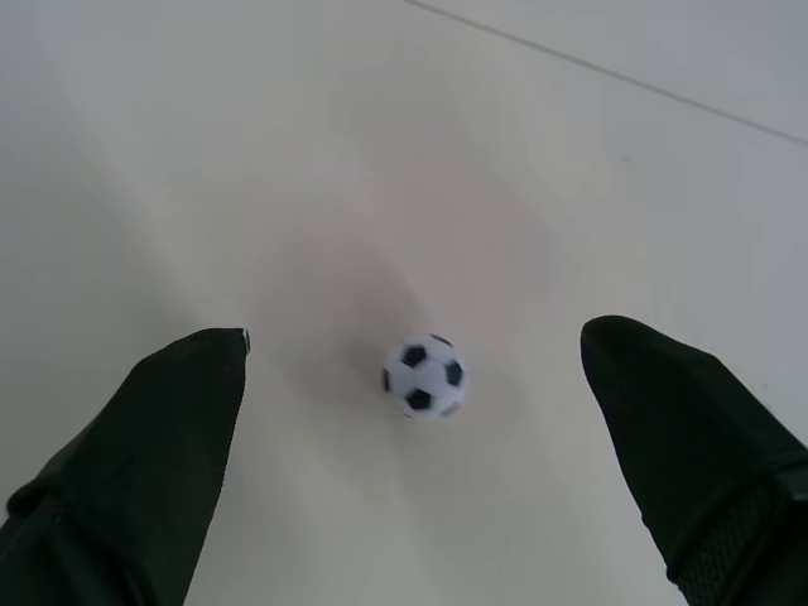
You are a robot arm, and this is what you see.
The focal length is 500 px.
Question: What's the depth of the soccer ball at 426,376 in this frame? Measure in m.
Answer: 0.121 meters

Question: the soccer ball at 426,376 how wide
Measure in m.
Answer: 0.020 meters

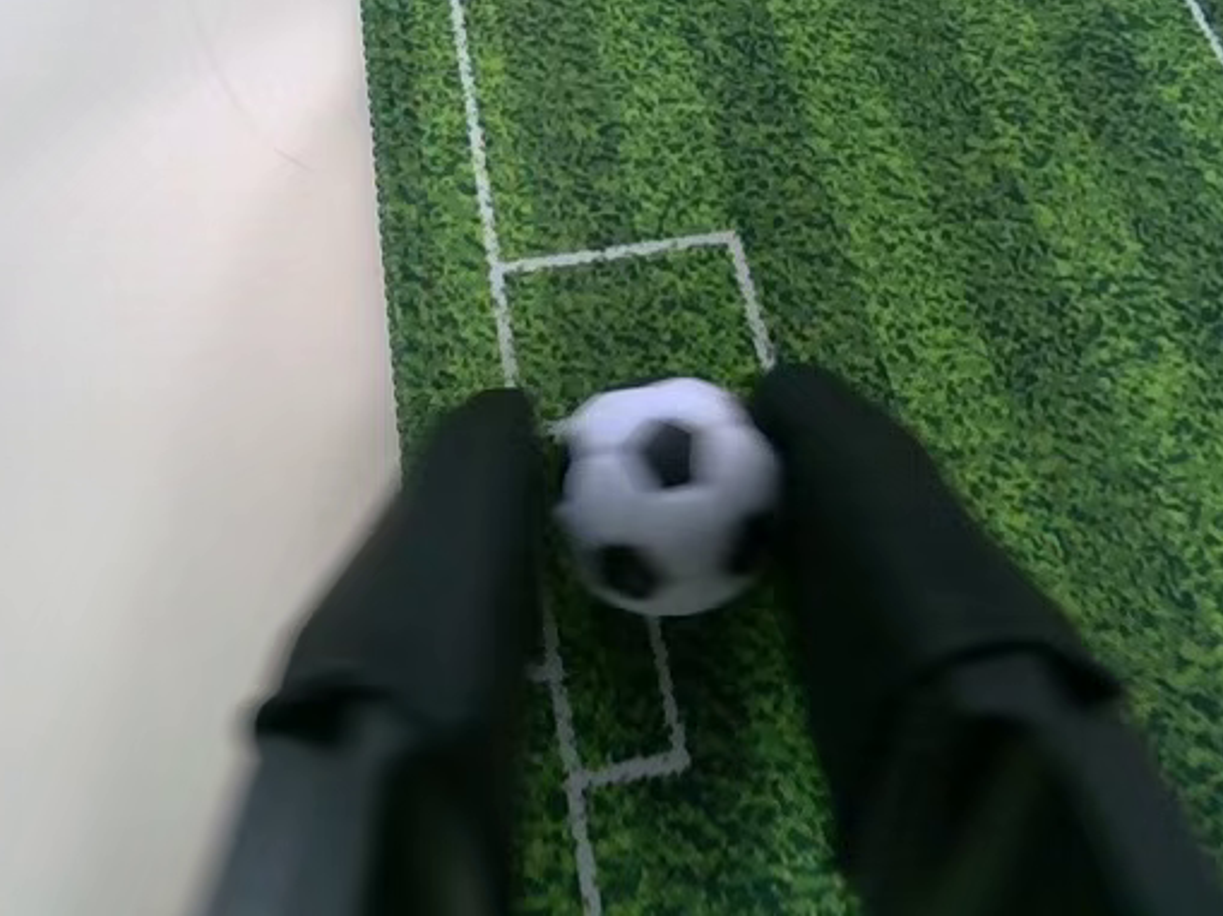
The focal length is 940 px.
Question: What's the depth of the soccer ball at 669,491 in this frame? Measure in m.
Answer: 0.084 meters

